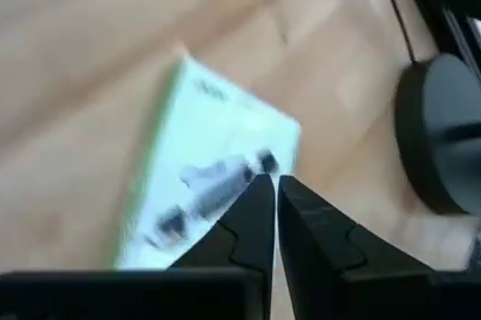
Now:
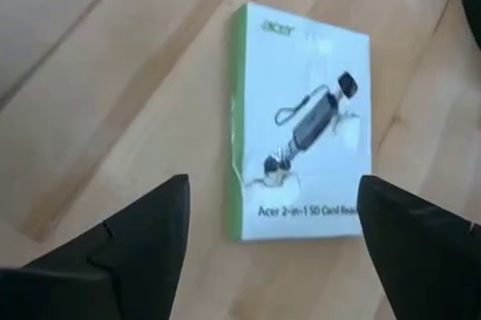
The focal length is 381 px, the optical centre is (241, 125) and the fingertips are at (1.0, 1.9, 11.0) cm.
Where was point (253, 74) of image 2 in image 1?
[173, 126]
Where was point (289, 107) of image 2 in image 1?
[198, 166]
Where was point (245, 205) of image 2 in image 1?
[124, 262]
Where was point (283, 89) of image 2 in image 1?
[199, 149]
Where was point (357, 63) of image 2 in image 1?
[282, 146]
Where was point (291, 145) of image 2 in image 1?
[191, 208]
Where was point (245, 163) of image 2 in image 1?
[137, 215]
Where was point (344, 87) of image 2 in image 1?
[265, 164]
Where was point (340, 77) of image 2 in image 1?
[262, 155]
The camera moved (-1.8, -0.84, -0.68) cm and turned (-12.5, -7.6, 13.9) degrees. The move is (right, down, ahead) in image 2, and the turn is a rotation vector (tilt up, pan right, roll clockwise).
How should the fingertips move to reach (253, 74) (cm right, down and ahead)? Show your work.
Same point in image 1: (173, 126)
Lens distortion: small
With the camera's turn undone = (173, 126) rotated by (12.5, 7.6, -13.9) degrees = (215, 53)
Disparity in x = 215 - 253 = -38 px
Pixels from centre = 215 - 241 = -26 px
Depth = (focal length * move right - pixels from centre * move ahead) / disparity = (381 * (-1.8) - (-26) * (-0.68)) / (-38) = (-685.8 - 17.68) / (-38) = -703.48 / (-38) = 18.5 cm
Right of the camera = (x - centre x) * depth / focal length = (253 - 241) * 18.5 / 381 = 0.6 cm
Down from the camera = (y - centre y) * depth / focal length = (74 - 125) * 18.5 / 381 = -2.5 cm
From the fingertips = (right, down, depth) - fingertips = (0.6, -2.5, 18.5) - (1.0, 1.9, 11.0) = (-0.4, -4.4, 7.5) cm
Between the fingers? no
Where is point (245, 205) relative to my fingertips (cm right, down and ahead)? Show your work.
Same point in image 1: (124, 262)
Lens distortion: small
With the camera's turn undone = (124, 262) rotated by (12.5, 7.6, -13.9) degrees = (206, 188)
Disparity in x = 206 - 245 = -39 px
Pixels from centre = 206 - 241 = -35 px
Depth = (focal length * move right - pixels from centre * move ahead) / disparity = (381 * (-1.8) - (-35) * (-0.68)) / (-39) = (-685.8 - 23.8) / (-39) = -709.6 / (-39) = 18.2 cm
Right of the camera = (x - centre x) * depth / focal length = (245 - 241) * 18.2 / 381 = 0.2 cm
Down from the camera = (y - centre y) * depth / focal length = (205 - 125) * 18.2 / 381 = 3.8 cm
From the fingertips = (right, down, depth) - fingertips = (0.2, 3.8, 18.2) - (1.0, 1.9, 11.0) = (-0.8, 1.9, 7.2) cm
Between the fingers? no
